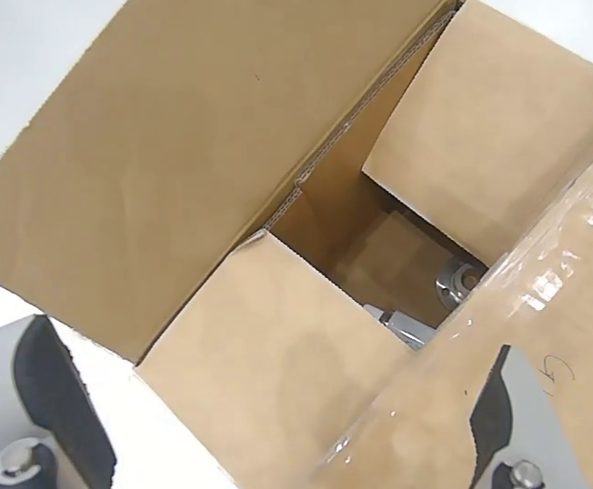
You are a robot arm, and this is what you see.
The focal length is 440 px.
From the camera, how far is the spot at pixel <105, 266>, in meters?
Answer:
0.232 meters
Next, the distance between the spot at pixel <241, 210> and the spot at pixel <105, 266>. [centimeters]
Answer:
8.4 centimeters
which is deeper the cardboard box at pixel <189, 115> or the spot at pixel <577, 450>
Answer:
the cardboard box at pixel <189, 115>
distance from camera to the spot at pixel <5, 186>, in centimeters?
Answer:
20.2 centimeters
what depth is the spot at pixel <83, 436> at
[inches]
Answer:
3.5 inches
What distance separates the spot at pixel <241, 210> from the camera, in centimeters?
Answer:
26.7 centimeters
